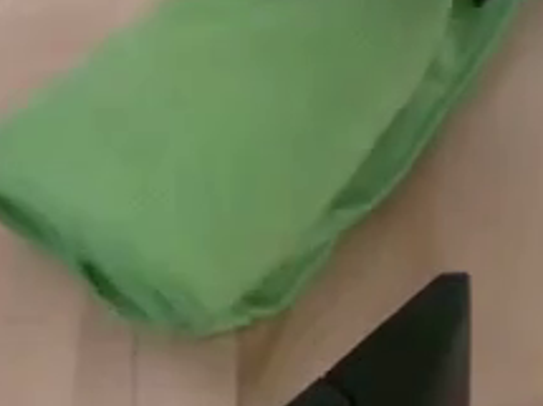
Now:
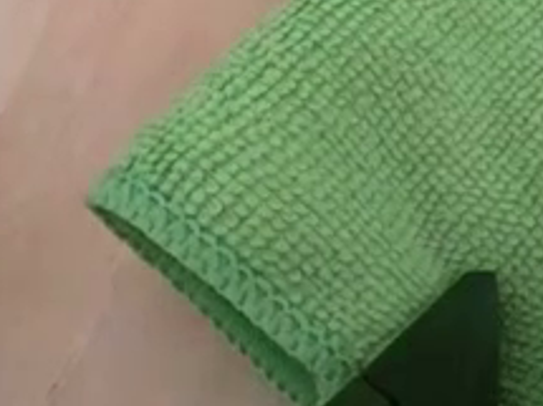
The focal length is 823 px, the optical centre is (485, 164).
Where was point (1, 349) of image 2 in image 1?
out of view
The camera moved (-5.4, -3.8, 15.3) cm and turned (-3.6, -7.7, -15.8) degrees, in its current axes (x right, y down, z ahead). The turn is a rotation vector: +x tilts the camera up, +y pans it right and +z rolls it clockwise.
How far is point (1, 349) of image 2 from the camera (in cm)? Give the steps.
In image 1: out of view, so can't triangulate
Estimated depth: about 10.8 cm
